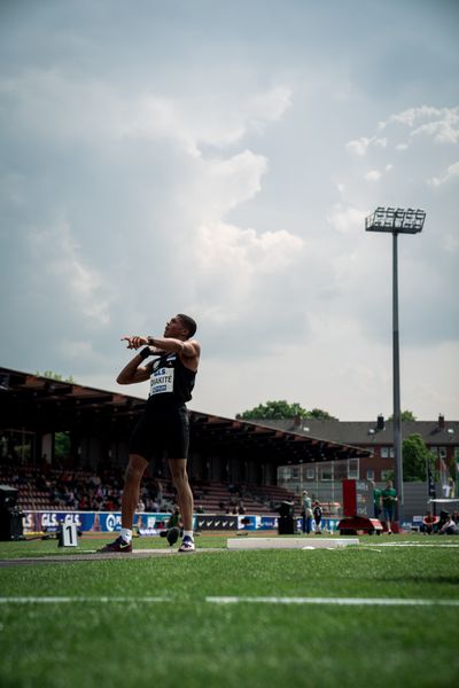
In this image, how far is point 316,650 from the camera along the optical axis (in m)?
2.60

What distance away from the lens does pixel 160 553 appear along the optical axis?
27.7 ft

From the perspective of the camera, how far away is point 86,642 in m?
2.81

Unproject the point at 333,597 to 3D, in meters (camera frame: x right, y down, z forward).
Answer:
(0.49, 1.20, 3.94)

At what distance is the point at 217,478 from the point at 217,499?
9.91 m

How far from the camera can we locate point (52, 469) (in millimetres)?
42531

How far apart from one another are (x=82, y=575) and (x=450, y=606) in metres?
2.60

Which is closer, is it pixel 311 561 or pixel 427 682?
pixel 427 682

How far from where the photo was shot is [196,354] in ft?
27.9

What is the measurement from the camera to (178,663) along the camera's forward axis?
246cm

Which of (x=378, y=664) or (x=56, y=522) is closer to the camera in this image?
(x=378, y=664)

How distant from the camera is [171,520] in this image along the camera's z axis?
2662 centimetres

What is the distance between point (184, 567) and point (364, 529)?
20.4m

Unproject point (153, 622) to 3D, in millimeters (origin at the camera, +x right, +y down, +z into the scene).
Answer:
(-294, 1072, 3225)

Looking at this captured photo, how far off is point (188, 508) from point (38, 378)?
26.9m

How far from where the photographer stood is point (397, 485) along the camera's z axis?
3972 cm

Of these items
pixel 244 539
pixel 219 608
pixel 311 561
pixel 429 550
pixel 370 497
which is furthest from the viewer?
pixel 370 497

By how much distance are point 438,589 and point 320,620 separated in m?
1.35

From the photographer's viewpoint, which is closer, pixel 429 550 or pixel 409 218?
pixel 429 550

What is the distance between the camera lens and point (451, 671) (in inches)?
91.4

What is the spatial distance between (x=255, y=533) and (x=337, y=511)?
118ft

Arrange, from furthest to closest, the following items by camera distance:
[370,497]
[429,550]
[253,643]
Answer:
[370,497] → [429,550] → [253,643]

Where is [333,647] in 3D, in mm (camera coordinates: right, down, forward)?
(330, 963, 2656)
